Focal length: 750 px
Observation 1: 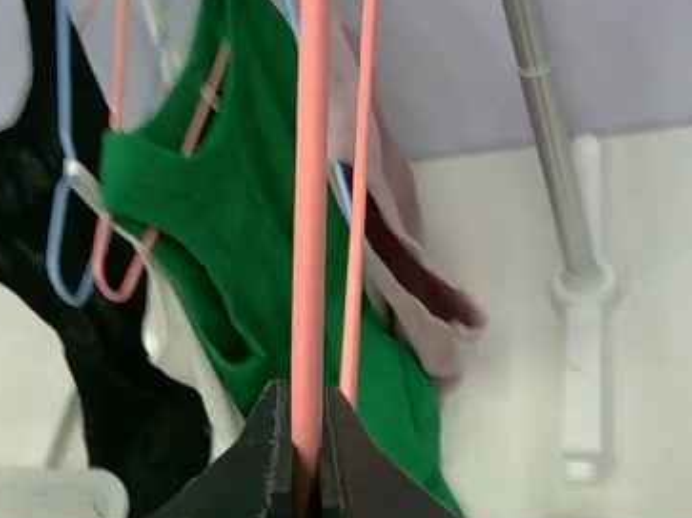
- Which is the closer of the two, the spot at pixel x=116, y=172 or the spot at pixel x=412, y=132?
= spot at pixel x=116, y=172
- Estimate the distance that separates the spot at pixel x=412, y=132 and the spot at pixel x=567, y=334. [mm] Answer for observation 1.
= 311
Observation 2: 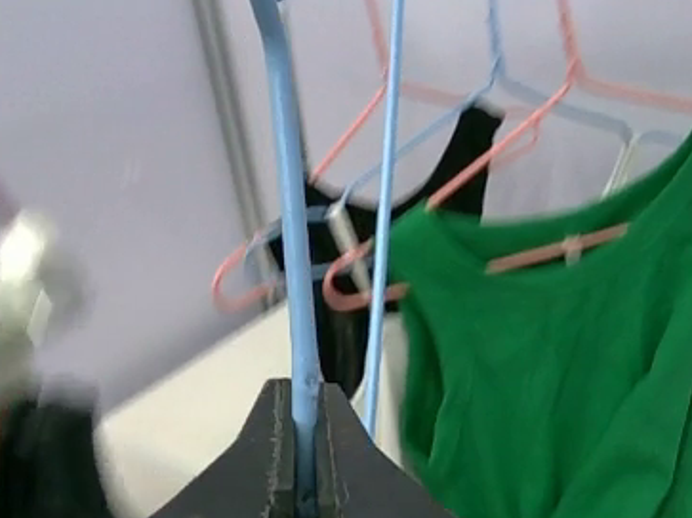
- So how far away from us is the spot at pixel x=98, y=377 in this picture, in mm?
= 1016
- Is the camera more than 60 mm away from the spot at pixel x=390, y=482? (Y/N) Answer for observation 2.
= Y.
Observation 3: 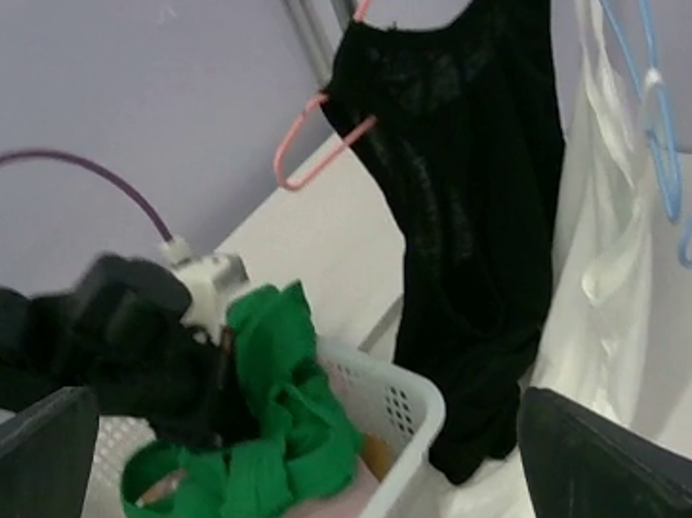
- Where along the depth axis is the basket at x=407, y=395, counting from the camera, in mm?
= 611
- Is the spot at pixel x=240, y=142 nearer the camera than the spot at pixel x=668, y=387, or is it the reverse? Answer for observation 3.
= spot at pixel x=668, y=387
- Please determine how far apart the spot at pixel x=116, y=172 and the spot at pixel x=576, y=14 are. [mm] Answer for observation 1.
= 485
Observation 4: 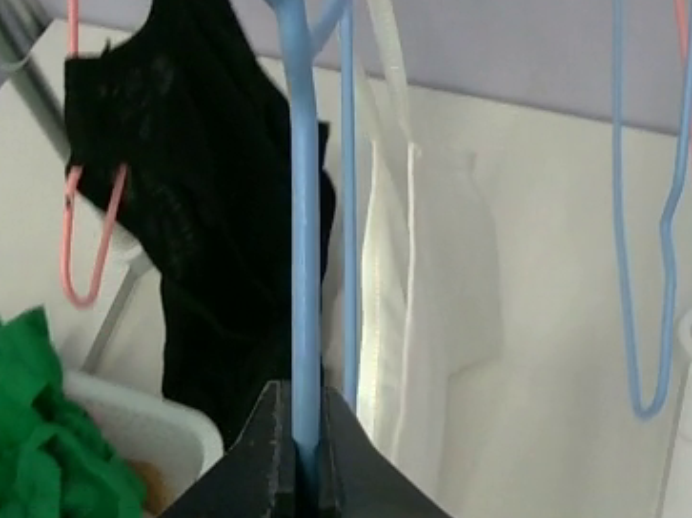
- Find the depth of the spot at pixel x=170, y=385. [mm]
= 597
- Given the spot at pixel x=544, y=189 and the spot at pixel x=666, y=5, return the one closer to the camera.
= spot at pixel x=666, y=5
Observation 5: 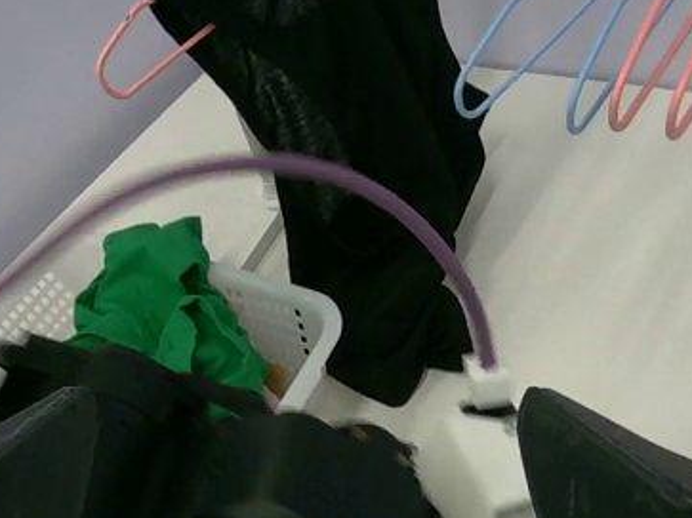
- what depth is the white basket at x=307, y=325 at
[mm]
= 595
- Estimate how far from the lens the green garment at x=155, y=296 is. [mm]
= 627
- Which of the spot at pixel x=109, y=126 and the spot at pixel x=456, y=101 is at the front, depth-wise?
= spot at pixel x=456, y=101
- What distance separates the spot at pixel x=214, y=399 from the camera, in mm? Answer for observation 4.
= 574
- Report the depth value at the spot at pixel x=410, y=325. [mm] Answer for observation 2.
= 549
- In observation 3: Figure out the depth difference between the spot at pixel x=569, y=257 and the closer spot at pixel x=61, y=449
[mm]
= 524
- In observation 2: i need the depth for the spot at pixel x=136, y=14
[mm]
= 971
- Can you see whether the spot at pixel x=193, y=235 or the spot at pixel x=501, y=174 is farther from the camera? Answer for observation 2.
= spot at pixel x=193, y=235
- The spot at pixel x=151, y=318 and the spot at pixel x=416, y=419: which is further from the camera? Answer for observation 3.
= spot at pixel x=416, y=419
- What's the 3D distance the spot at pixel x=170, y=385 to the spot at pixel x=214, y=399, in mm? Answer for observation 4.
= 47
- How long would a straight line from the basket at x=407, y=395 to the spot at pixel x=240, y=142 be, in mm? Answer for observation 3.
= 578
